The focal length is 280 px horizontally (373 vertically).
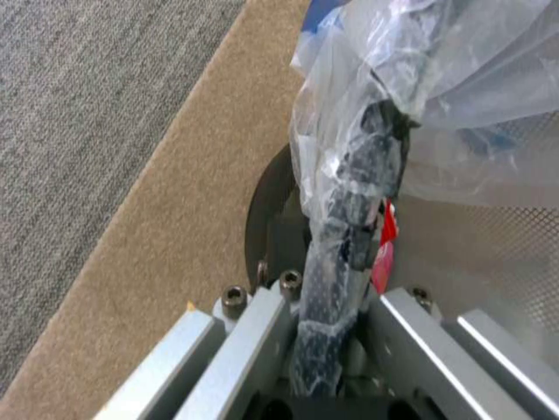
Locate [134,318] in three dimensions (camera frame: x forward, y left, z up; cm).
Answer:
(33.5, 17.2, -9.4)

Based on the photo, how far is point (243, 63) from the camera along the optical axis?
0.40 metres

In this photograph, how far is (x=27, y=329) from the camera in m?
0.33

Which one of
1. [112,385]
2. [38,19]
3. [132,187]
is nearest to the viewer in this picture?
[112,385]

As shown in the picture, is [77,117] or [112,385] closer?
[112,385]

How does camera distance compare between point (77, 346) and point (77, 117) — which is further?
point (77, 117)

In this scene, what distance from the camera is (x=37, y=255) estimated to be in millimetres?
347

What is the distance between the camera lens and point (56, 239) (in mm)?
351

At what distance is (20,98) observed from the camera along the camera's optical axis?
377 millimetres

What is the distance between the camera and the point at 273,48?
0.41 m

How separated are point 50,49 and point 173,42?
0.17 m

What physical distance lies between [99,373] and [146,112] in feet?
0.82

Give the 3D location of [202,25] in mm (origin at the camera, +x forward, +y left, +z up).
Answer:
(410, 111, 202)

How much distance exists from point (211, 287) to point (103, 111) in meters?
0.23

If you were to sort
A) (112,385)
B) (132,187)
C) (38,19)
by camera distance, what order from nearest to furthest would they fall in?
(112,385) → (132,187) → (38,19)

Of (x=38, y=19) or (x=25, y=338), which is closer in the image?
(x=25, y=338)

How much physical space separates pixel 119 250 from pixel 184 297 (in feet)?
0.30

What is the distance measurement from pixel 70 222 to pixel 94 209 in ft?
0.10

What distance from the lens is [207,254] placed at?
0.35 m

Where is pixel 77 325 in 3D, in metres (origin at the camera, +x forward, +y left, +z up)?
(0.330, 0.237, -0.100)

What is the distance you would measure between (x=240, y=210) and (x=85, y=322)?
206 mm

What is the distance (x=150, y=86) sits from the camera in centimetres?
39.1

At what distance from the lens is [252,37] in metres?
0.41
